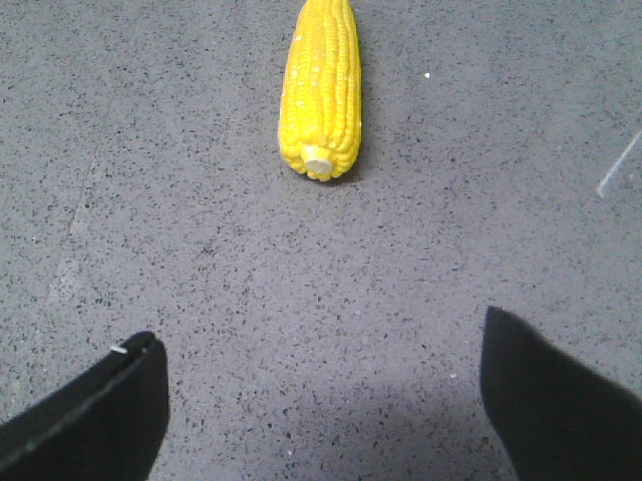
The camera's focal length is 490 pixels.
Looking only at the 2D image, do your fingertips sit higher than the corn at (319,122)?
No.
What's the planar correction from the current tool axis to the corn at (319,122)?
It's 0.4 centimeters to the left and 2.8 centimeters up in the gripper's frame.
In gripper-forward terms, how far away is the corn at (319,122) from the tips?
Close to 19.0 centimeters.
